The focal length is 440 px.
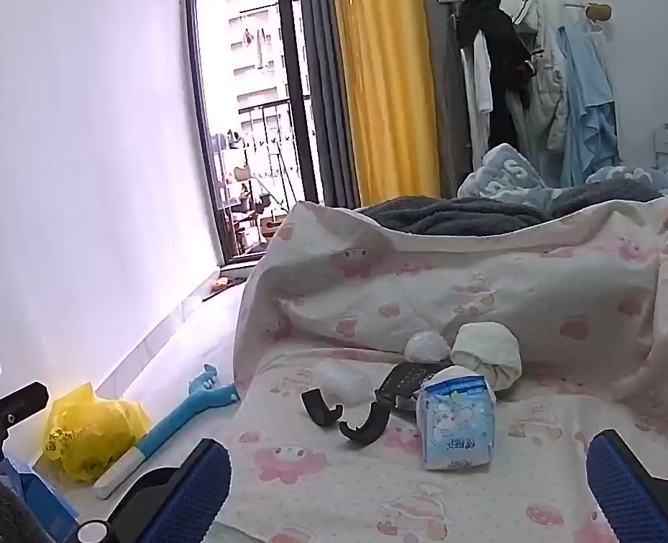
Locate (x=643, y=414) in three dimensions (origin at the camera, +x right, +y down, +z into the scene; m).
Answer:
(0.290, 0.133, 0.327)

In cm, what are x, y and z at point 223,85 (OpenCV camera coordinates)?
(-80.5, -128.6, 283.2)

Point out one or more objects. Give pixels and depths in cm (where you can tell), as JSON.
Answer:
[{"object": "flat black packet", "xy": [409, 385]}, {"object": "clear crinkled plastic wrapper", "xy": [336, 378]}, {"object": "blue-and-white soft tissue pack", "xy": [455, 422], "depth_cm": 32.6}]

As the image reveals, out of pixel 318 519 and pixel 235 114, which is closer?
pixel 318 519

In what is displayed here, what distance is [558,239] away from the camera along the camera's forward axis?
452 mm

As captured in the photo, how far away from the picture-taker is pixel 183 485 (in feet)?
0.29

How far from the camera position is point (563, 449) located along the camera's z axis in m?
0.31

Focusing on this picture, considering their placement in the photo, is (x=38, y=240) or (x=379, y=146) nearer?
(x=38, y=240)

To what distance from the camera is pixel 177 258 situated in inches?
84.59

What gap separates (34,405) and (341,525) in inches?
9.20

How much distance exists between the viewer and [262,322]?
0.66m

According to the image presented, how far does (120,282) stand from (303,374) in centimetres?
139.2

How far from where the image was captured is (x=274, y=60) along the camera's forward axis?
3165 millimetres

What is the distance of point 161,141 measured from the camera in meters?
2.07

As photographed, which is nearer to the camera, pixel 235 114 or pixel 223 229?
pixel 223 229

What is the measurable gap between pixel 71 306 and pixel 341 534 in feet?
4.53

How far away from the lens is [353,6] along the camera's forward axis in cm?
192.9

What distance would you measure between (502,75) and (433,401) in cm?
185.2
